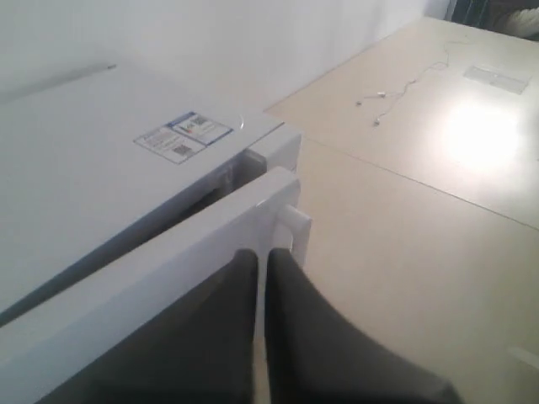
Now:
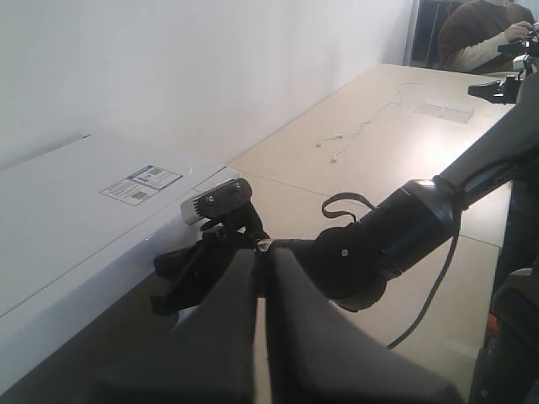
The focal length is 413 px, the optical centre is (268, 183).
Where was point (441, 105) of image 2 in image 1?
[494, 71]
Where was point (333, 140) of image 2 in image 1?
[375, 99]
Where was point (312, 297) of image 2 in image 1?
on the gripper
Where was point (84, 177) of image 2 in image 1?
[112, 118]
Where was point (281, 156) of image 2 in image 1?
[318, 112]
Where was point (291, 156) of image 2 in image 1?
[329, 113]
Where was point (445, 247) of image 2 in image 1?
[504, 235]
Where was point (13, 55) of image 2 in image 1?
out of view
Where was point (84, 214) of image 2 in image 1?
[115, 168]
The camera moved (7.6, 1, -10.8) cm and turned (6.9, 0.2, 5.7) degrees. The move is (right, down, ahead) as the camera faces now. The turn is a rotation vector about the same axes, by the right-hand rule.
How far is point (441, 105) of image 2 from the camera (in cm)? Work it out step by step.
In image 1: (494, 71)
Lens distortion: small
With the camera's turn undone = (494, 71) rotated by (-6.9, -0.2, -5.7) degrees = (476, 102)
Parallax in x = 476 - 441 = 35 px
Pixels from centre = 476 - 268 = 208 px
Depth = (focal length × move right - pixels from centre × move ahead) / parallax = (413 × 7.6 - 208 × (-10.8)) / 35 = (3138.8 - (-2246.4)) / 35 = 5385.2 / 35 = 153.9 cm
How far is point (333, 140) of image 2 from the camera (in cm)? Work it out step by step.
In image 1: (375, 99)
Lens distortion: small
With the camera's turn undone = (375, 99) rotated by (-6.9, -0.2, -5.7) degrees = (365, 140)
Parallax in x = 365 - 333 = 32 px
Pixels from centre = 365 - 268 = 97 px
Depth = (focal length × move right - pixels from centre × move ahead) / parallax = (413 × 7.6 - 97 × (-10.8)) / 32 = (3138.8 - (-1047.6)) / 32 = 4186.4 / 32 = 130.8 cm
